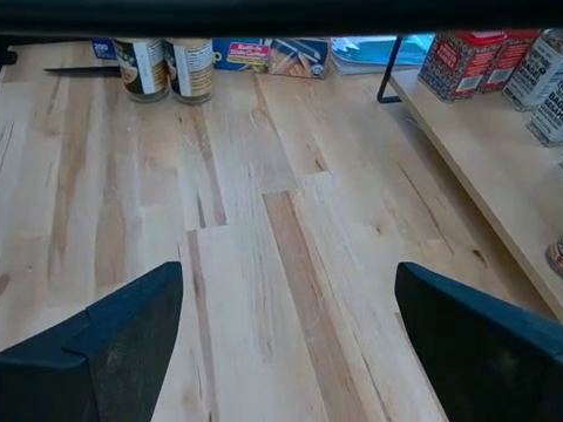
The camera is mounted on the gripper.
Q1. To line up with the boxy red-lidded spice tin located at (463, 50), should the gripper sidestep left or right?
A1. Right.

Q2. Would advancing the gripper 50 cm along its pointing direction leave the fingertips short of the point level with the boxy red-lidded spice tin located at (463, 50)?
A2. No.

